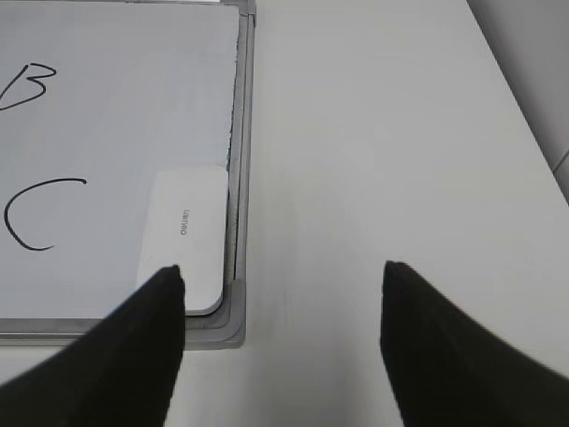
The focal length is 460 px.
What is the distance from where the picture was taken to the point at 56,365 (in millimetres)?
76

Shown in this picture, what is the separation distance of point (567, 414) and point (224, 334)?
11.32 inches

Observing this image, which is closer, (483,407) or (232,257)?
(483,407)

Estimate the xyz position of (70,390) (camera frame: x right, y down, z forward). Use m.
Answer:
(-0.031, 0.026, 0.068)

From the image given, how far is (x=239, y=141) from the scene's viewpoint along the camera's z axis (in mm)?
445

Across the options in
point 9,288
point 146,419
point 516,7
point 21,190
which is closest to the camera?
point 146,419

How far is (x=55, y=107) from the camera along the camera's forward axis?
0.466 meters

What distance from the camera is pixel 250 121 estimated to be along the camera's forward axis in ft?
1.541

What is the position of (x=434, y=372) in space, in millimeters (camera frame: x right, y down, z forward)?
(29, 30, 89)

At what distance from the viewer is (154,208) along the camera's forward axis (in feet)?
1.272

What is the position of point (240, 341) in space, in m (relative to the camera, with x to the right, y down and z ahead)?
(-0.032, 0.092, 0.336)

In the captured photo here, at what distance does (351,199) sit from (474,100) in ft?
0.661

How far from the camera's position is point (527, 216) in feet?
1.355

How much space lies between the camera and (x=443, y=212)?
1.356ft

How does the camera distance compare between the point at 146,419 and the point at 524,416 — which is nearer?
the point at 524,416

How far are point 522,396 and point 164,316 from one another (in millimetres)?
68

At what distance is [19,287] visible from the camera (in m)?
0.353

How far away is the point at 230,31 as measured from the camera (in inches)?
21.64

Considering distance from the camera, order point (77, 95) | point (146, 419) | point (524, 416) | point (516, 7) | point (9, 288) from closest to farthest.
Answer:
1. point (524, 416)
2. point (146, 419)
3. point (9, 288)
4. point (77, 95)
5. point (516, 7)

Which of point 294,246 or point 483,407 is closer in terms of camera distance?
point 483,407

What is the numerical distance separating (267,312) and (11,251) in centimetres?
20.9

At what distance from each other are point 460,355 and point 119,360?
0.057 meters

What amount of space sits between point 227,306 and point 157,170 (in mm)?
153
